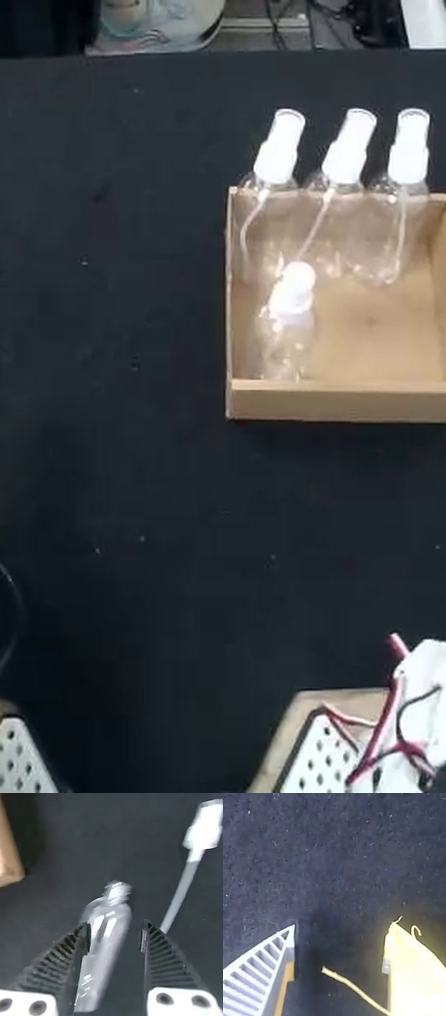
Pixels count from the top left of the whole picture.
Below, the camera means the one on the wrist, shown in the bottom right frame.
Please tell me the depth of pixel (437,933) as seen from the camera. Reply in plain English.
The distance from the camera to pixel (437,933) is 143mm.
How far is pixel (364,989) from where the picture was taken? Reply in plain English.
The estimated depth of pixel (364,989) from the camera is 143mm.
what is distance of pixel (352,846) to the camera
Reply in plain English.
The distance from the camera to pixel (352,846) comes out to 142mm.
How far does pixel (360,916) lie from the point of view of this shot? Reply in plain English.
By my estimate, pixel (360,916) is 143mm from the camera.
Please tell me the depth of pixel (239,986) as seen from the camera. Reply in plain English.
Along the camera's viewing axis, pixel (239,986) is 94mm out.
